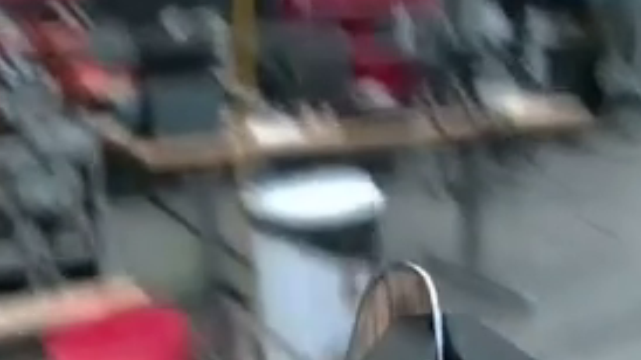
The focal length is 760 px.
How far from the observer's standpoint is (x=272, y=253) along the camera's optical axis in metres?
2.223

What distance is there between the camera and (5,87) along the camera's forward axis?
220.9 cm

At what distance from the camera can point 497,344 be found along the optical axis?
9.0 centimetres

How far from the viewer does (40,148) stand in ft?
7.311

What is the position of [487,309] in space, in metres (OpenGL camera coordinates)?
(0.644, -0.500, -2.858)

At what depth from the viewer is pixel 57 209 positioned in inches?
88.99

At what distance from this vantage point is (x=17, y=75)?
2.214 metres

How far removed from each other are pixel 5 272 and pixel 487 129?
5.603 feet

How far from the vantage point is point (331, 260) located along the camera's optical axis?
217.3cm

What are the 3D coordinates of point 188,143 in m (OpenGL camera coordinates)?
(-0.403, 0.109, -2.356)

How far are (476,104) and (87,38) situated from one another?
149.5cm

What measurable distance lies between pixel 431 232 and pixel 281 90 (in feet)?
3.782

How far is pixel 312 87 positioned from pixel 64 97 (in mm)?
1080

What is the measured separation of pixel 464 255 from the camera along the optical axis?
3.479 metres

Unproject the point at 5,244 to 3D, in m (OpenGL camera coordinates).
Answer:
(-0.912, -0.189, -2.234)

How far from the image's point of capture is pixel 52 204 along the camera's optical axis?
2.257 meters

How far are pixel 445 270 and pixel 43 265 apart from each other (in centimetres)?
171.3
